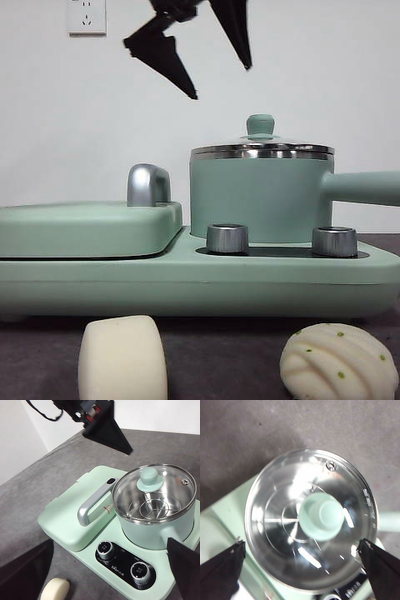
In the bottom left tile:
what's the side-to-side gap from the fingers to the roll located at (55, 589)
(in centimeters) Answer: 10.9 cm left
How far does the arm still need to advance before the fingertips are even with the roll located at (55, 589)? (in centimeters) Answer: 18.3 cm
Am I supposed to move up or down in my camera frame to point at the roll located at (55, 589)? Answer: down
